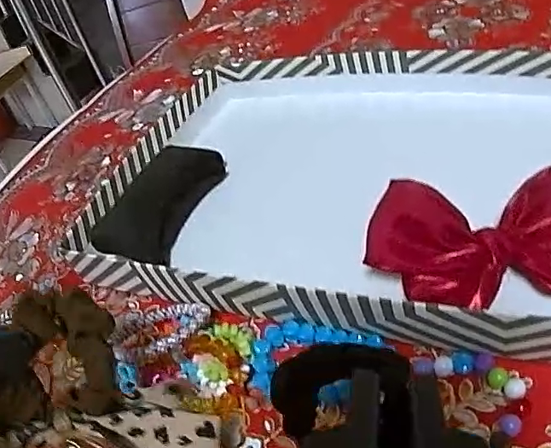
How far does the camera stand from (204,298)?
284 mm

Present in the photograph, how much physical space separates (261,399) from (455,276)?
0.366 feet

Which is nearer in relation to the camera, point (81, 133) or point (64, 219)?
point (64, 219)

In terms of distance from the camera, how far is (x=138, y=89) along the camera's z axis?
0.604 meters

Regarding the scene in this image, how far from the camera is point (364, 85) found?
1.328ft

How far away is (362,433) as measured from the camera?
0.094m

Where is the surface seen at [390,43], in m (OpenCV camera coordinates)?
(0.104, -0.174, 0.474)

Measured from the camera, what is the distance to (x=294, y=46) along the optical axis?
0.537m

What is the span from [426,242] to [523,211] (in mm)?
53

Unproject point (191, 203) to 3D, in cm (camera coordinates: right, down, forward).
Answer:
(-6.0, -1.5, 36.7)

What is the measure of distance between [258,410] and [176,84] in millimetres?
422

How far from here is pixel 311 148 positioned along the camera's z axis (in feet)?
1.231

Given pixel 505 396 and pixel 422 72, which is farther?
pixel 422 72

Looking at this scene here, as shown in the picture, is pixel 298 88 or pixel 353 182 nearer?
pixel 353 182

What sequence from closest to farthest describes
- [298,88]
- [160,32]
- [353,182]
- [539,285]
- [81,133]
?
[539,285] < [353,182] < [298,88] < [81,133] < [160,32]

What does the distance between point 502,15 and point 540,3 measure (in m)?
0.051

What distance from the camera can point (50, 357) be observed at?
320mm

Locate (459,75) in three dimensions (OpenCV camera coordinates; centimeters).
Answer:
(13.3, -11.2, 36.1)

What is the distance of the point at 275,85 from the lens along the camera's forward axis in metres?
0.444

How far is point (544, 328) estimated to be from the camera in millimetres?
182

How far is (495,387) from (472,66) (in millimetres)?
245

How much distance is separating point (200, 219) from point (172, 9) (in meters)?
0.997

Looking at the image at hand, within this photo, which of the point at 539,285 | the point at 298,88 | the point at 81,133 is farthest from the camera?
the point at 81,133
